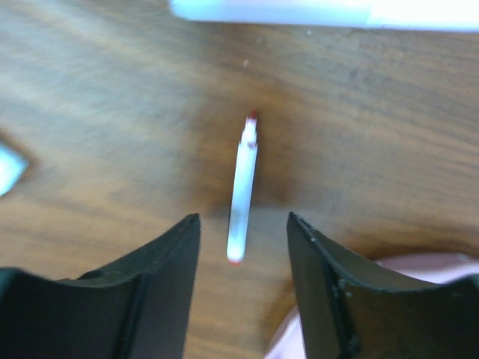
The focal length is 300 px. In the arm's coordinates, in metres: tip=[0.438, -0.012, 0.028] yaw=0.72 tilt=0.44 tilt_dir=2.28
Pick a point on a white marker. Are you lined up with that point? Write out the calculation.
White marker: pixel (248, 146)
Spot straight below the gripper: (242, 214)
Error right in the image: about 0.003 m
Error up in the image: about 0.037 m
Image right, in the arm's axes = (cos(yaw), sin(yaw)) = (cos(0.72), sin(0.72)) = (0.752, 0.659)
Image up, in the arm's axes = (-sin(yaw), cos(yaw)) = (-0.659, 0.752)
Move = error right * image right + error up * image up = 0.003 * (0.752, 0.659) + 0.037 * (-0.659, 0.752) = (-0.022, 0.030) m
Target = tip + move = (0.438, -0.012) + (-0.022, 0.030) = (0.416, 0.018) m
Length of the move = sqrt((-0.022)^2 + 0.030^2) = 0.037 m
Lined up (within 0.02 m)? 0.037 >= 0.02, so no
